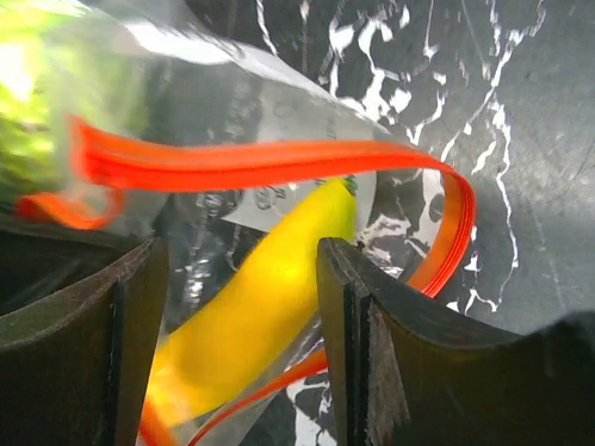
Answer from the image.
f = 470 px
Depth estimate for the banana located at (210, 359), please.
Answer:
roughly 15.8 cm
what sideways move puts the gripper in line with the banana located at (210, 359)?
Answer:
left 1.2 cm
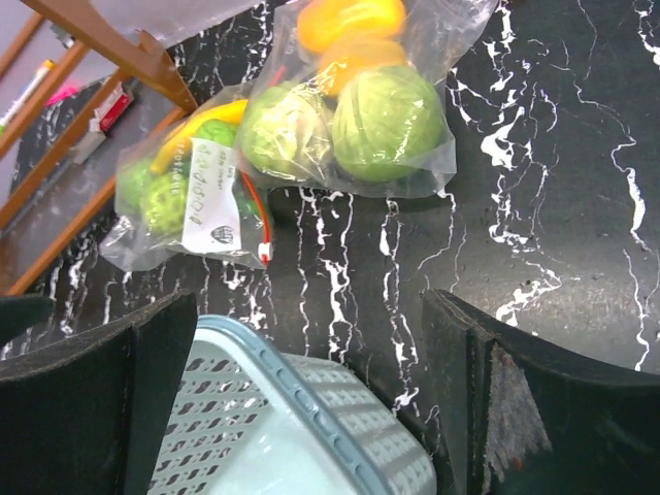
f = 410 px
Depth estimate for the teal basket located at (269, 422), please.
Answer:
roughly 39.3 cm
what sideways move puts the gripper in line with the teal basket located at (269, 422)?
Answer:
left 5.1 cm
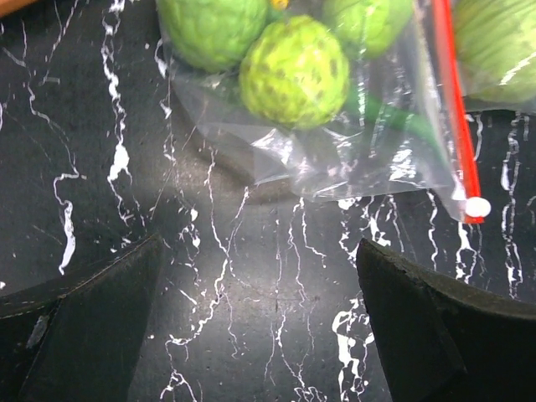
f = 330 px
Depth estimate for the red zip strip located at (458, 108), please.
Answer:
roughly 25.2 cm
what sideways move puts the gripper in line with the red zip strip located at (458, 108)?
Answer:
right 15.3 cm
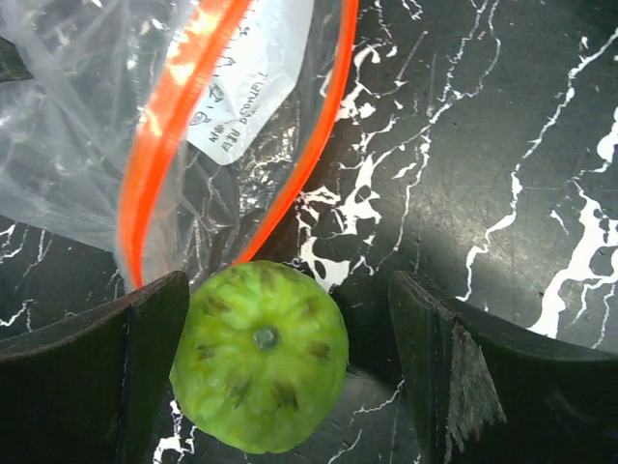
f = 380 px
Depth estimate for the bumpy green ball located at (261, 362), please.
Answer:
roughly 13.3 cm
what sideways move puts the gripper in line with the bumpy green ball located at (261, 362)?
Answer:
left 1.0 cm
